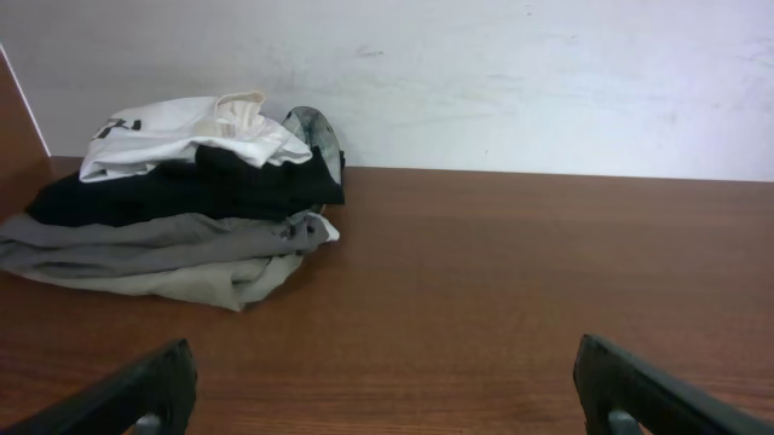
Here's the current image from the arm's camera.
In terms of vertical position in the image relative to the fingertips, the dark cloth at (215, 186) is further up.
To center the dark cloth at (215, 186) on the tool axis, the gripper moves 16 cm left and 6 cm down.
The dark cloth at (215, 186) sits 31 cm from the gripper's fingertips.
